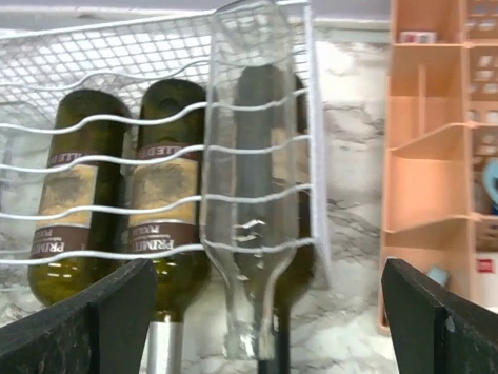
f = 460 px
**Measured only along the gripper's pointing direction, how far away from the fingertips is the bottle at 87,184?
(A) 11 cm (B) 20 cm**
(B)

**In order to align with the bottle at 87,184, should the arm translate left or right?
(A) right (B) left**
(B)

